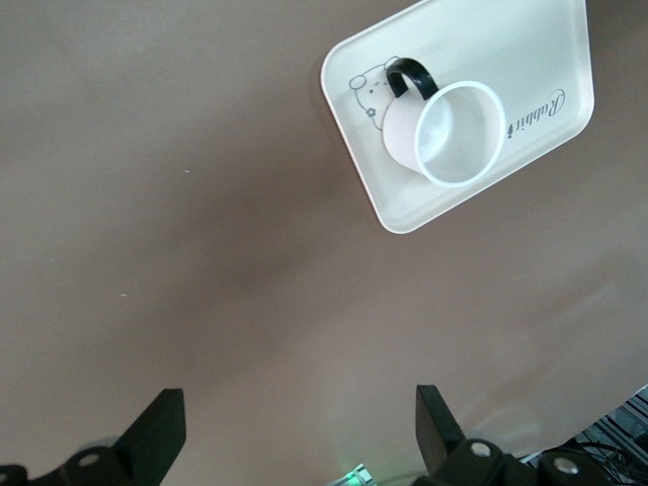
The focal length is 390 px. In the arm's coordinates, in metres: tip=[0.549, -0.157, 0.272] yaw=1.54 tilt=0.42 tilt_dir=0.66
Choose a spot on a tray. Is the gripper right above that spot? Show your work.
Tray: at (394, 208)
Where the gripper would land: (242, 206)
Error right in the picture ~ 0.173 m
Error up in the picture ~ -0.021 m
Picture right, in the arm's axes = (cos(yaw), sin(yaw)) = (cos(1.54), sin(1.54)) = (0.031, 1.000)
Picture up, in the arm's axes = (-sin(yaw), cos(yaw)) = (-1.000, 0.031)
Move = error right * picture right + error up * picture up = 0.173 * (0.031, 1.000) + (-0.021) * (-1.000, 0.031) = (0.026, 0.172) m
New position = tip + move = (0.549, -0.157) + (0.026, 0.172) = (0.575, 0.015) m
Length of the move = sqrt(0.026**2 + 0.172**2) = 0.174 m
Lined up (within 0.02 m)? 0.174 >= 0.02, so no
